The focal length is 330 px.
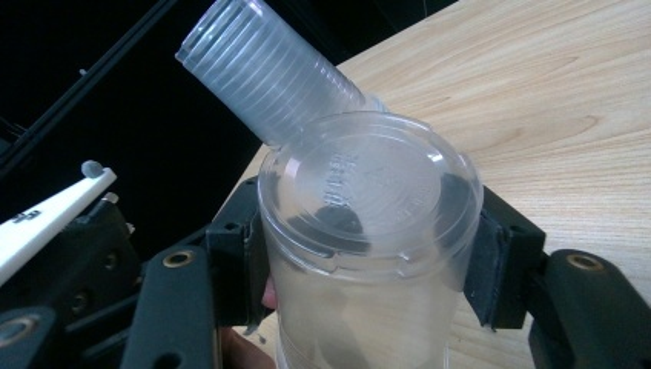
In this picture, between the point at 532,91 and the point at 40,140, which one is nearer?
the point at 532,91

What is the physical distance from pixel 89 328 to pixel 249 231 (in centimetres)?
3.4

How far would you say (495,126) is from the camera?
24.5cm

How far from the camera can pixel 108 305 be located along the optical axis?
137 mm

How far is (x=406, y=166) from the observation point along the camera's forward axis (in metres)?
0.085

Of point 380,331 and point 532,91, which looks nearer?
point 380,331

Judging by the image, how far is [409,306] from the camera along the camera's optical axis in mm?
74

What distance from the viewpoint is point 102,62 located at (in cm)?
84.7

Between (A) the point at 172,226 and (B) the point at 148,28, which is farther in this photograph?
(A) the point at 172,226

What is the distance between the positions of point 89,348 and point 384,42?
0.540m

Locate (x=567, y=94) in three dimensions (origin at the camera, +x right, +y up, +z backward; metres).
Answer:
(0.159, 0.059, -0.217)

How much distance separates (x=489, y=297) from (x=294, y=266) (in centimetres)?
4.6

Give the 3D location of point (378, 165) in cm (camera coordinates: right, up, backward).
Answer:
(1.4, 0.5, -8.6)

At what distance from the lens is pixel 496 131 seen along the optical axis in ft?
0.794

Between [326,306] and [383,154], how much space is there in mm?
41

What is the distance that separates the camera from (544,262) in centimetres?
7.1

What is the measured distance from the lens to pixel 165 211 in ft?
3.254

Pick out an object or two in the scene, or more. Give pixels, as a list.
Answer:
- clear cup [369,231]
